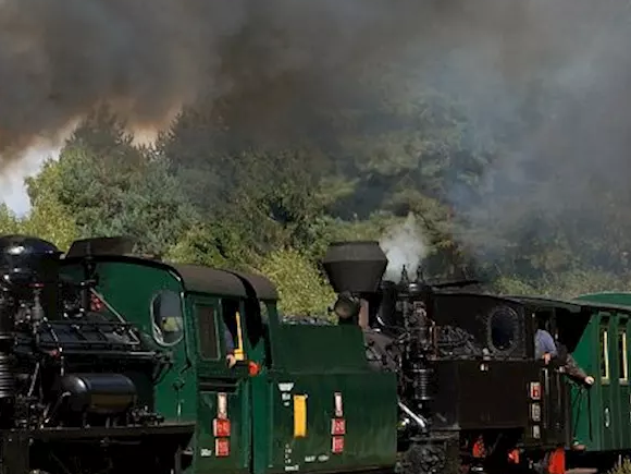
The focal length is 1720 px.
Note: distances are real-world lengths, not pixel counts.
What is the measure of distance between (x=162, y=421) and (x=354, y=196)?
1191 inches

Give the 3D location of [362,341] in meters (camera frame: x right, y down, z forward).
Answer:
(0.54, 1.19, 19.68)

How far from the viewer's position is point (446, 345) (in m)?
22.0

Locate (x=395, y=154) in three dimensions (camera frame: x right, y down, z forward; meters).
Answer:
(1.84, -1.91, 39.93)

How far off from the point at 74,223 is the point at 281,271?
50.7ft

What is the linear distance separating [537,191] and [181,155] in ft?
47.8

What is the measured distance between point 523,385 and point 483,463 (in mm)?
1150

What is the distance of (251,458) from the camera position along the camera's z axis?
55.7 feet

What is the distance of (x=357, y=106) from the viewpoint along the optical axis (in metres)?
28.4

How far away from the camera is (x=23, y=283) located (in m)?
14.7

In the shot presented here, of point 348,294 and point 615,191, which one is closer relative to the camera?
point 348,294

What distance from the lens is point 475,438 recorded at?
22070 mm

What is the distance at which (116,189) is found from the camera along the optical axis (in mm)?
56854

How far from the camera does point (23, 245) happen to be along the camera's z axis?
15.1 meters

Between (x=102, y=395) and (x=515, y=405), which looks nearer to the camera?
(x=102, y=395)

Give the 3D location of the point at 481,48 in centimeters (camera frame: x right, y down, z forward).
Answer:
(296, -337, 3100)

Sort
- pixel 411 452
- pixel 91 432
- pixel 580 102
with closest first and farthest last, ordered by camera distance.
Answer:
pixel 91 432 → pixel 411 452 → pixel 580 102

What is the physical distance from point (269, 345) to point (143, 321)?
5.76ft

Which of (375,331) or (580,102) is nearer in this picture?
(375,331)

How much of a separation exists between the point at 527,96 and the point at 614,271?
35.3 feet

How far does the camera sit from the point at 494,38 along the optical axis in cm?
3098

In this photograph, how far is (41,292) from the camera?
14.9 m

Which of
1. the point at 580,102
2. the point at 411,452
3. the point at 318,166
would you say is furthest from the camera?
the point at 318,166
